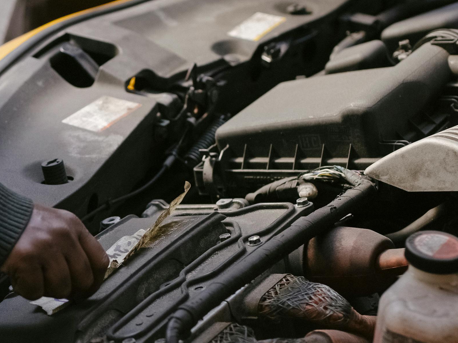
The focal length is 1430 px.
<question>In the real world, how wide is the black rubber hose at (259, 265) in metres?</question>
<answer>That'd be about 0.02 m.</answer>
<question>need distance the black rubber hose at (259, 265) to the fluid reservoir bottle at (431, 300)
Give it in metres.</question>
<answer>Straight line: 0.21 m.</answer>
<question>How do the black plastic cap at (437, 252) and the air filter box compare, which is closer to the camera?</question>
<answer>Closer: the black plastic cap</answer>
